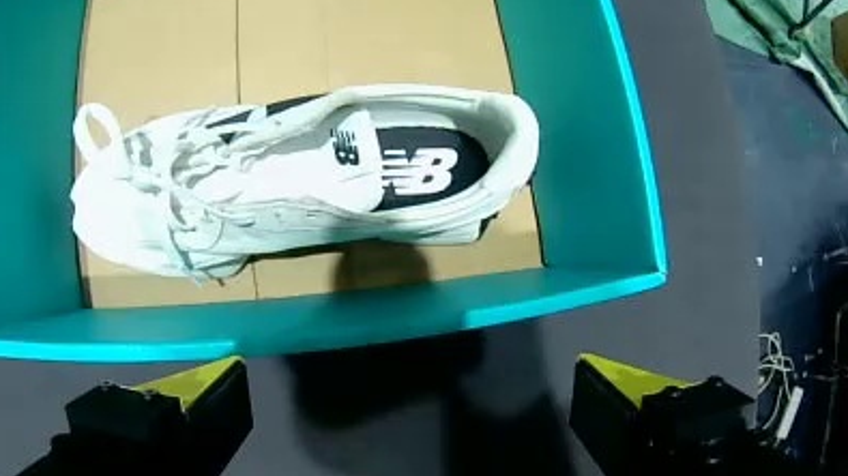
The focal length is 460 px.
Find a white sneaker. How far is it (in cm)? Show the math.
Pixel: (194, 191)
Opposite edges: (300, 101), (310, 245)
Span in pixels = sqrt((310 - 300)^2 + (245 - 101)^2) = 144 px
Actual span: about 7.3 cm
Distance from the camera = focal length * actual span / span in pixels = 460 * 7.3 / 144 = 23.3 cm
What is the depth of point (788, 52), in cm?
141.7
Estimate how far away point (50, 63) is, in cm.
24.8
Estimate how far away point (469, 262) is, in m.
0.322
